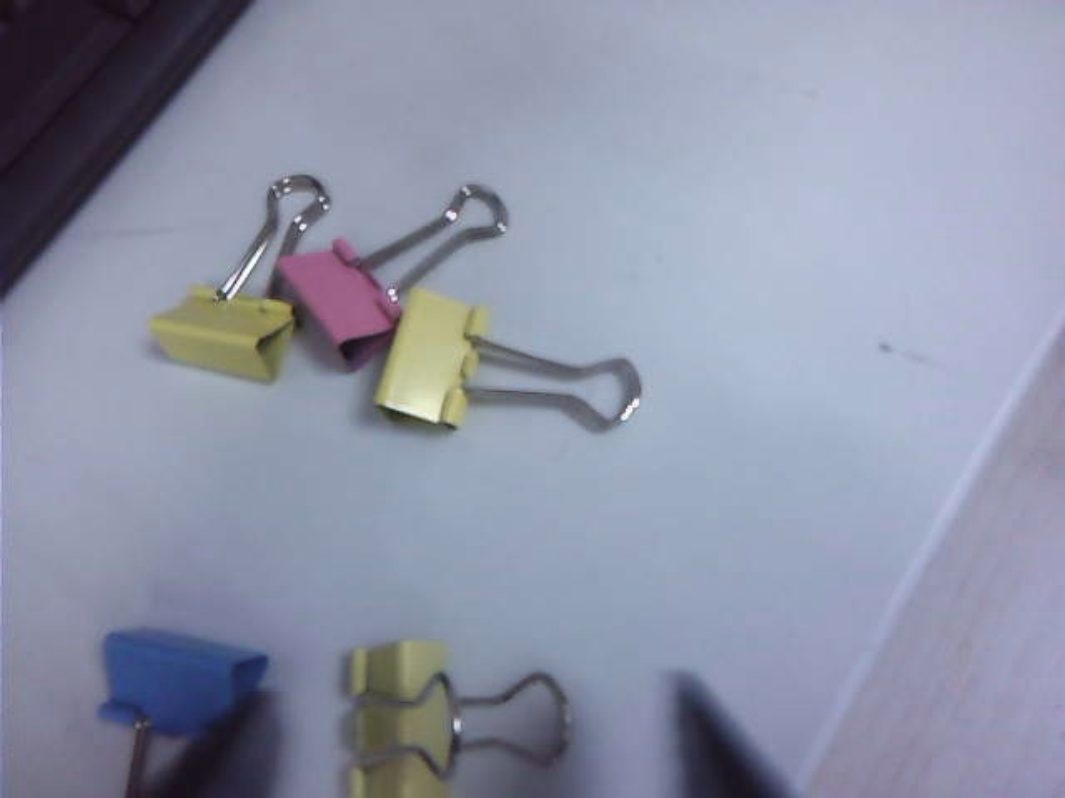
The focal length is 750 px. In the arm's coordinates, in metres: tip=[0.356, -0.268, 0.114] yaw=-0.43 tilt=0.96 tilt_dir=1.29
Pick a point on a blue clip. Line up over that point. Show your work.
Blue clip: at (180, 674)
Going straight down, the gripper lands at: (530, 716)
Gap right in the picture ≈ -0.060 m
Gap up in the picture ≈ 0.006 m
Picture right, in the arm's axes = (cos(yaw), sin(yaw)) = (cos(-0.43), sin(-0.43)) = (0.909, -0.417)
Picture up, in the arm's axes = (-sin(yaw), cos(yaw)) = (0.417, 0.909)
Move = gap right × picture right + gap up × picture up = -0.060 × (0.909, -0.417) + 0.006 × (0.417, 0.909) = (-0.052, 0.030) m
Goal = tip + move = (0.356, -0.268) + (-0.052, 0.030) = (0.304, -0.238) m
Length of the move = √((-0.052)² + 0.030²) = 0.060 m
Lined up before moving (within 0.02 m)? 0.060 ≥ 0.02, so no
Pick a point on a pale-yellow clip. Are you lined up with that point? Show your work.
Pale-yellow clip: at (401, 732)
Going straight down, the gripper lands at: (530, 716)
Gap right in the picture ≈ -0.021 m
Gap up in the picture ≈ -0.003 m
Picture right, in the arm's axes = (cos(yaw), sin(yaw)) = (cos(-0.43), sin(-0.43)) = (0.909, -0.417)
Picture up, in the arm's axes = (-sin(yaw), cos(yaw)) = (0.417, 0.909)
Move = gap right × picture right + gap up × picture up = -0.021 × (0.909, -0.417) + (-0.003) × (0.417, 0.909) = (-0.020, 0.006) m
Goal = tip + move = (0.356, -0.268) + (-0.020, 0.006) = (0.336, -0.262) m
Length of the move = √((-0.020)² + 0.006²) = 0.021 m
Lined up (within 0.02 m)? 0.021 ≥ 0.02, so no
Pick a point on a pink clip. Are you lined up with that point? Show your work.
Pink clip: at (336, 300)
Going straight down, the gripper lands at: (530, 716)
Gap right in the picture ≈ -0.038 m
Gap up in the picture ≈ 0.075 m
Picture right, in the arm's axes = (cos(yaw), sin(yaw)) = (cos(-0.43), sin(-0.43)) = (0.909, -0.417)
Picture up, in the arm's axes = (-sin(yaw), cos(yaw)) = (0.417, 0.909)
Move = gap right × picture right + gap up × picture up = -0.038 × (0.909, -0.417) + 0.075 × (0.417, 0.909) = (-0.003, 0.084) m
Goal = tip + move = (0.356, -0.268) + (-0.003, 0.084) = (0.353, -0.184) m
Length of the move = √((-0.003)² + 0.084²) = 0.084 m
Lined up (within 0.02 m)? 0.084 ≥ 0.02, so no
